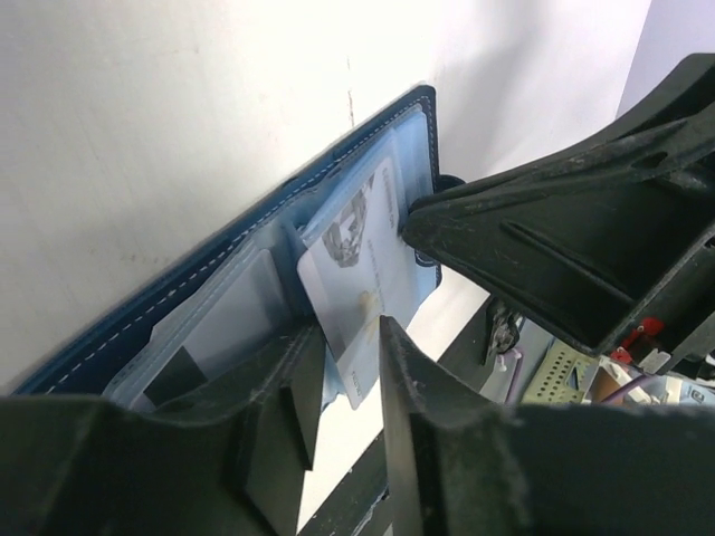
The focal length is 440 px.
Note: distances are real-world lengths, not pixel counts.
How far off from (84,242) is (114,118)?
0.081 feet

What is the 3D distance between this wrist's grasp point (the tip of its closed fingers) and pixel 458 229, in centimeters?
5.1

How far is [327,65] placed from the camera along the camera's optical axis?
12.0 cm

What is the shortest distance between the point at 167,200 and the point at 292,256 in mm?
40

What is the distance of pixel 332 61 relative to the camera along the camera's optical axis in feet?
0.397

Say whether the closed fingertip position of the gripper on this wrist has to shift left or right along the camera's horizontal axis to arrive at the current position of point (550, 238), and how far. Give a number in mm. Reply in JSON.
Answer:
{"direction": "right", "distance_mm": 69}

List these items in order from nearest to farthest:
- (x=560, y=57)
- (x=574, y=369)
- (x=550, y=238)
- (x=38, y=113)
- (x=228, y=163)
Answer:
(x=38, y=113) < (x=228, y=163) < (x=550, y=238) < (x=560, y=57) < (x=574, y=369)

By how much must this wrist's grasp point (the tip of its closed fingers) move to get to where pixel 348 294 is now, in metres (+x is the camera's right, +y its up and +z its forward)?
(0.000, 0.009, 0.000)

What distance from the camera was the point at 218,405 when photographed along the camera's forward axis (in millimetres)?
71

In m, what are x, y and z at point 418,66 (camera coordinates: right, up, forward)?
(0.020, 0.074, 0.156)

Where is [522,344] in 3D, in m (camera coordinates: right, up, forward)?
(0.202, -0.091, 0.552)

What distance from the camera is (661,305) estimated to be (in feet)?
0.465

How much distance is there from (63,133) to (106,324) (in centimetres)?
3.9

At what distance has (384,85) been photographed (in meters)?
0.144

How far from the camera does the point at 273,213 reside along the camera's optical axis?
12.1cm

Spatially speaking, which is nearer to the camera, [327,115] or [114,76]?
[114,76]

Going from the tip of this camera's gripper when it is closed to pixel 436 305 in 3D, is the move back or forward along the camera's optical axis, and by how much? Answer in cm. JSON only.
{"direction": "forward", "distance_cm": 10.8}

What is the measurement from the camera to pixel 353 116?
0.137 m

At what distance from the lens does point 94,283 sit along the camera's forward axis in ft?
0.292

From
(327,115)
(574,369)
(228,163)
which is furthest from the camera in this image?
(574,369)

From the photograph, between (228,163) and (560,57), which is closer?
(228,163)

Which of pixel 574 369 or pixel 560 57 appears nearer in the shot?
pixel 560 57

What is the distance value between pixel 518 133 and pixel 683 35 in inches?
15.49

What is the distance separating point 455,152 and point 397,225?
62mm

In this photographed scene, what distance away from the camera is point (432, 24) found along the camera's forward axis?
154mm

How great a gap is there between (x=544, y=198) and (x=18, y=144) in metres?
0.139

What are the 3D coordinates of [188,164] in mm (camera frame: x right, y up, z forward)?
(-39, 24, 97)
